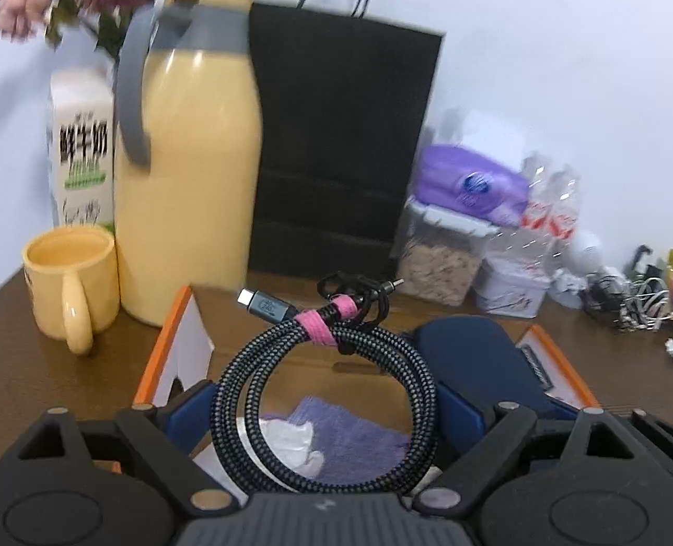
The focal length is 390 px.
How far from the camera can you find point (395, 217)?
1.521ft

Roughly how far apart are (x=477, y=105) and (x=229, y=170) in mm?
384

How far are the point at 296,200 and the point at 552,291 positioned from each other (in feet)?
1.549

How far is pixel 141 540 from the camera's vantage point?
42 mm

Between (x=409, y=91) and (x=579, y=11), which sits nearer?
(x=409, y=91)

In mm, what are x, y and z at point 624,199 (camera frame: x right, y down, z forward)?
(537, -144, 573)

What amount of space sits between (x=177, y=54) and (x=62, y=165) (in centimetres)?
19.6

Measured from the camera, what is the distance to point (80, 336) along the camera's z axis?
254 millimetres

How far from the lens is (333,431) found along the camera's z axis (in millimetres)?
265

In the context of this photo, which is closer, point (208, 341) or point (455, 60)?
point (208, 341)

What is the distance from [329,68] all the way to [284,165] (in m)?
0.125

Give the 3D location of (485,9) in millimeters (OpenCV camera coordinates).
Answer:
(214, -380, 434)

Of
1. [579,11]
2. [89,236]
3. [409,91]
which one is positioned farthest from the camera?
[579,11]

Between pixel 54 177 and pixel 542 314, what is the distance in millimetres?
687

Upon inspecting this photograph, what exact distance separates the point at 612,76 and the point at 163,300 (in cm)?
73.1

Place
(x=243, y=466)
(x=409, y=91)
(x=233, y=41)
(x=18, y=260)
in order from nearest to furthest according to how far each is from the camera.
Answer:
1. (x=243, y=466)
2. (x=233, y=41)
3. (x=409, y=91)
4. (x=18, y=260)

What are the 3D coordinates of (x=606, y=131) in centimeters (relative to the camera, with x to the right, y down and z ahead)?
(46.0, -24.6, 51.5)

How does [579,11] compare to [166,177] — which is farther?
[579,11]

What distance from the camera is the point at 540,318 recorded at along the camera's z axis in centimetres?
53.3

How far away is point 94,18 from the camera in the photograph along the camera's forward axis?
12.52 inches

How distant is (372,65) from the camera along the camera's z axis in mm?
382

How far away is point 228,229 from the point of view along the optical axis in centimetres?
34.3

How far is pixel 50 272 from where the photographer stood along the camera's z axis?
26.0 cm
